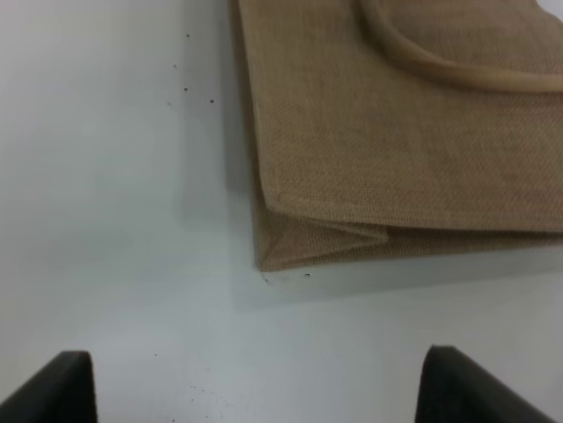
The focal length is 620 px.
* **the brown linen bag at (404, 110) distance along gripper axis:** 287 mm
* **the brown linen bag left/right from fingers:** 100 mm to the right
